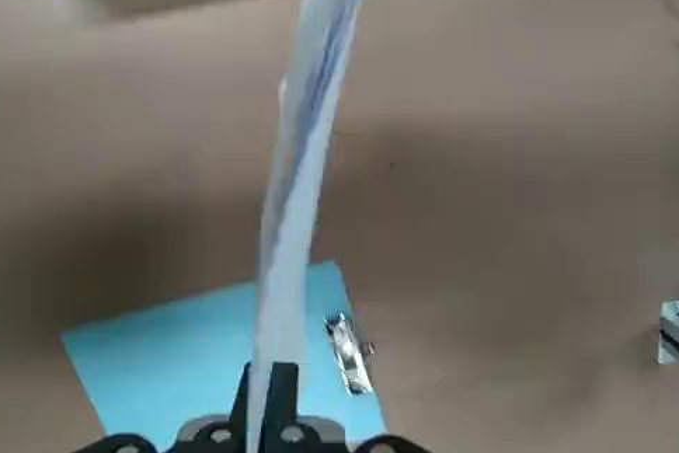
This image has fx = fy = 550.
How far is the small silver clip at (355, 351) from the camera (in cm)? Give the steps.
Real size ≈ 3.9 cm
Endpoints: (337, 358), (372, 346)
Size in the image = √((372 − 337)² + (358 − 346)²) = 37 px
Depth = focal length × real size / size in the image = 550 × 3.9 / 37 = 58.0 cm
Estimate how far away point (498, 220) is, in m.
0.546
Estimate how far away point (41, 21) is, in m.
0.488
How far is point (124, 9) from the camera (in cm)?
48.5
